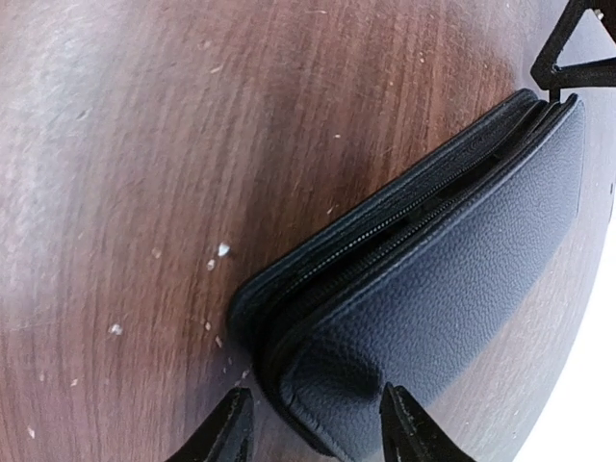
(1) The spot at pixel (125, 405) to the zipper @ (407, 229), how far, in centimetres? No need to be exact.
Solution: 12
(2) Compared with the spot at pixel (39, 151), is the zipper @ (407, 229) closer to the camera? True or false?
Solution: false
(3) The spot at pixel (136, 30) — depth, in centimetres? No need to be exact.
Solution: 7
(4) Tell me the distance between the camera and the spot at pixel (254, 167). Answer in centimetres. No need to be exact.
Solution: 10
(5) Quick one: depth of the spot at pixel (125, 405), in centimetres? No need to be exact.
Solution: 9
